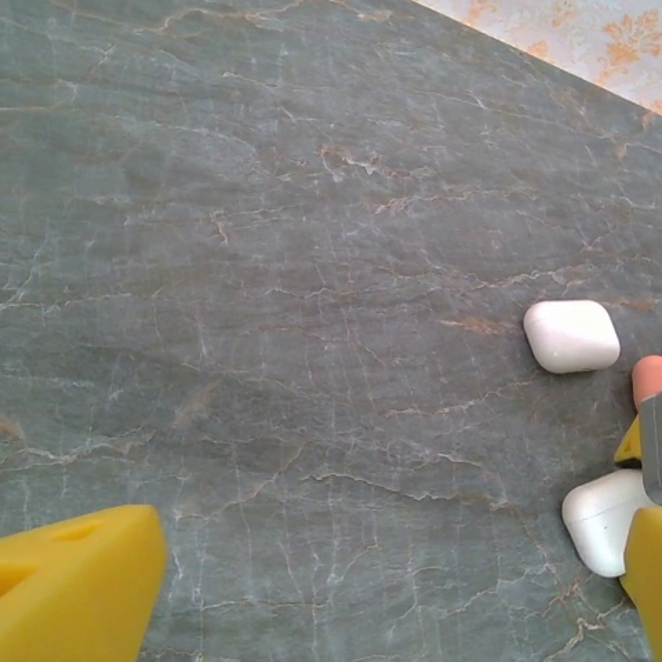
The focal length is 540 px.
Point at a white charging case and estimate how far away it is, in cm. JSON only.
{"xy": [574, 338], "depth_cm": 31.4}
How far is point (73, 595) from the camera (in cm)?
6.8
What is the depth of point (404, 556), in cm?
24.4
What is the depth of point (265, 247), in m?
0.30
